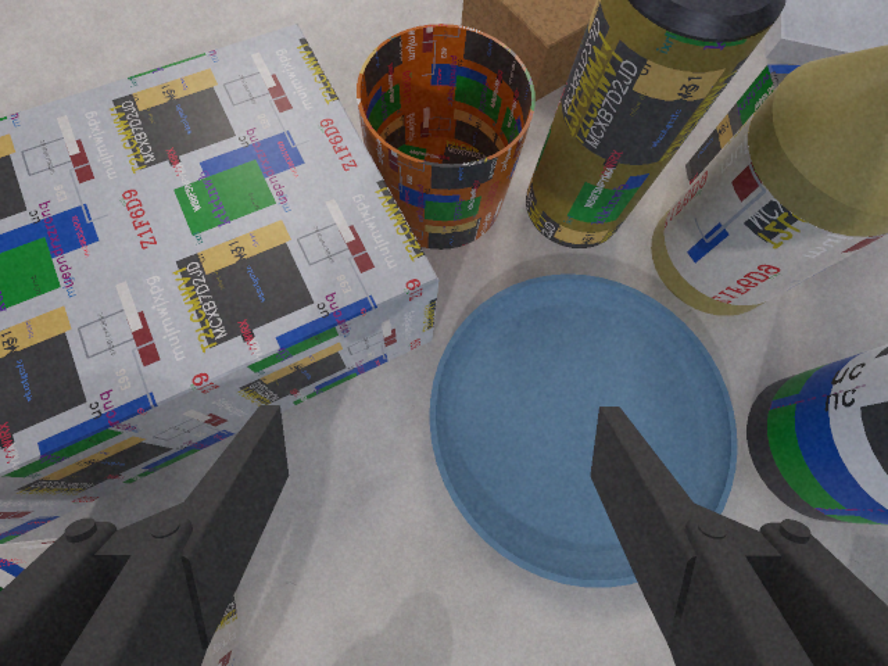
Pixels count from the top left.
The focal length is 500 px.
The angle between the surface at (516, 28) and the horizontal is 89°.
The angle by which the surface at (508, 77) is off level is 89°.
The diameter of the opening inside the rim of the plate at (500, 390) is 0.14 m.
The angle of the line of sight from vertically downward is 19°.
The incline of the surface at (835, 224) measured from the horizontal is 90°.
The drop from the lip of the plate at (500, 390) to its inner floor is 0.01 m.
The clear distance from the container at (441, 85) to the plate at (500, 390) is 0.03 m.
